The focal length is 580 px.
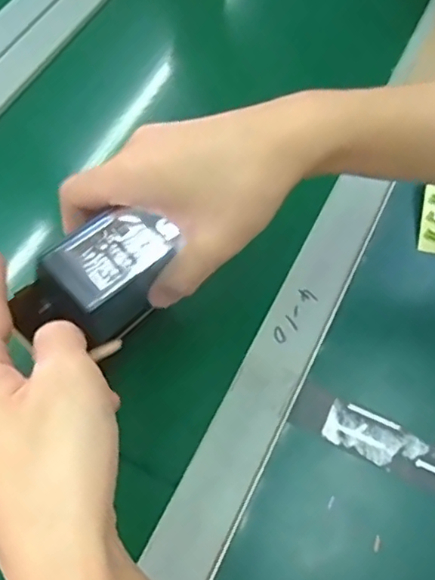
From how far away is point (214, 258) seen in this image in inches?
12.03

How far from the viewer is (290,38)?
56.21 inches

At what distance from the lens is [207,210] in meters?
0.29

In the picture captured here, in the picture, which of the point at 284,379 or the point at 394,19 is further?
the point at 394,19

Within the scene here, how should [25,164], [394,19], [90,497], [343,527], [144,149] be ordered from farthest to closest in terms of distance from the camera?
[394,19], [25,164], [343,527], [144,149], [90,497]

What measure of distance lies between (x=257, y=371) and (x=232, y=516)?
9.2cm

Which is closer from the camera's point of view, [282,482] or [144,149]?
[144,149]

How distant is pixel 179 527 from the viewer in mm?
352

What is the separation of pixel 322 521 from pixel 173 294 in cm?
16.3

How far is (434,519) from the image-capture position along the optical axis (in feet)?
1.13

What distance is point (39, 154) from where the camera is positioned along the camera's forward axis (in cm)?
78.6

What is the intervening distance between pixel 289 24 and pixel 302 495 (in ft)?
4.22

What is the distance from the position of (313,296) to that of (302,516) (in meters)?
0.15

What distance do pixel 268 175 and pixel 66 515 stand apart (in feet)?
0.57

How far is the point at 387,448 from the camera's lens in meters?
0.37

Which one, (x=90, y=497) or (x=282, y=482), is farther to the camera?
(x=282, y=482)

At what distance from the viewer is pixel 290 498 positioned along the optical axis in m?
0.35

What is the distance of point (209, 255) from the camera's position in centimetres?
30.4

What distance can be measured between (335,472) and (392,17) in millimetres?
1009

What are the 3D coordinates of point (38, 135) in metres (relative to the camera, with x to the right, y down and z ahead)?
(-0.236, -0.204, 0.770)

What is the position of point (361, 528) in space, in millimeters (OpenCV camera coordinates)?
(86, 142, 347)

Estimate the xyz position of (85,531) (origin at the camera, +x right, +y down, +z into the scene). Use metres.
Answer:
(-0.047, 0.086, 0.210)

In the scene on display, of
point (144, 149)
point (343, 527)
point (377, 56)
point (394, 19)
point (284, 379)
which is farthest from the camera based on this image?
point (377, 56)
